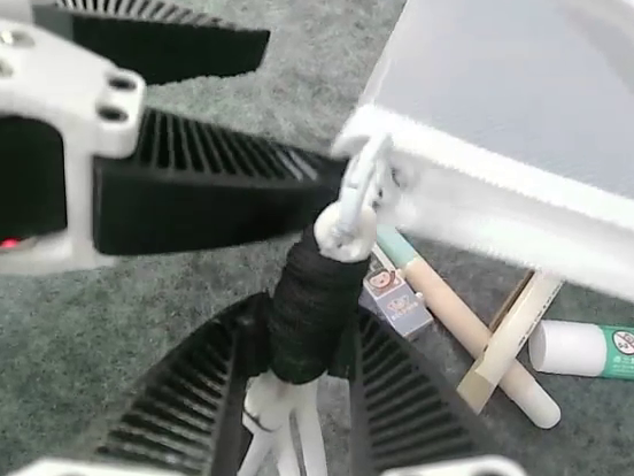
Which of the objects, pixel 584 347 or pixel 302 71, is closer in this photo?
pixel 584 347

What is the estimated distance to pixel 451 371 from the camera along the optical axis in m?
0.201

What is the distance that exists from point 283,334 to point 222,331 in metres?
0.014

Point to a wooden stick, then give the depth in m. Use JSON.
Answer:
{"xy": [516, 334], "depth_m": 0.190}

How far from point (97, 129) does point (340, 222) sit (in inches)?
1.98

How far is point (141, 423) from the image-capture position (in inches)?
3.42

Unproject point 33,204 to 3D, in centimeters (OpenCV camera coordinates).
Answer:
(-5.1, -0.6, 9.5)

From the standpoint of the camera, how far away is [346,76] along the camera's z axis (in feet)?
0.851

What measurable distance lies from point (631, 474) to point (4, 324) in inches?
9.82

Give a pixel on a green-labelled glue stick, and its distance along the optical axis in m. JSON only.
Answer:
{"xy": [609, 353], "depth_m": 0.188}

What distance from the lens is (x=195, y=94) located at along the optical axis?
259mm

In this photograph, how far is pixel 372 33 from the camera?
0.886ft

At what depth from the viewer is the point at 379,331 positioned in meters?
0.118

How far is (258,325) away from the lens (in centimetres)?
12.0

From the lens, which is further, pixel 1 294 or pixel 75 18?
pixel 1 294

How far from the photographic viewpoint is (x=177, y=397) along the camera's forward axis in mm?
94

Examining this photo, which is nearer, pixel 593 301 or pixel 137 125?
pixel 137 125

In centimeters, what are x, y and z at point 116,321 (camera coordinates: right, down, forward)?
(-8.2, 3.4, 21.8)
